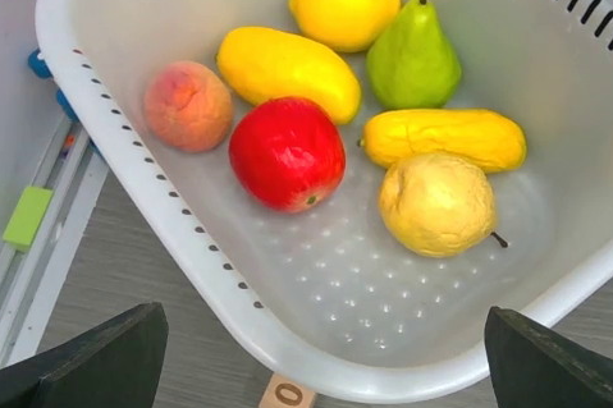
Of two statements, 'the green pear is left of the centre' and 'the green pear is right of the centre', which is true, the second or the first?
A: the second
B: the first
A
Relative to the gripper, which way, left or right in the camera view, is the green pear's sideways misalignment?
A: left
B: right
B
